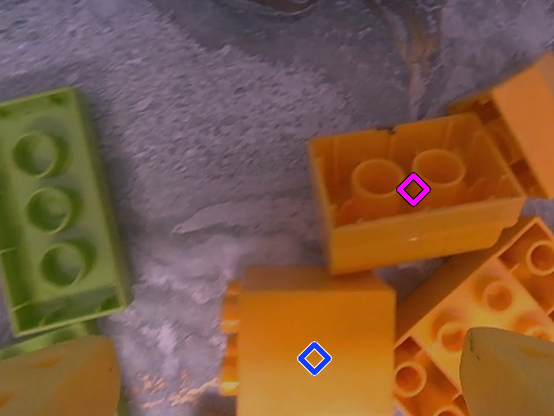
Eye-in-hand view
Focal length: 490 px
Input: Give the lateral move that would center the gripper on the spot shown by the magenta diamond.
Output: 0.032 meters right or so.
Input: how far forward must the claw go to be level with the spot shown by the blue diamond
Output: 0.017 meters more.
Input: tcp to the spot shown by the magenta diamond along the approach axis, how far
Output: 0.042 meters ahead.
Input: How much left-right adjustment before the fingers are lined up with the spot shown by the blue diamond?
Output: Should be 0.006 meters right.
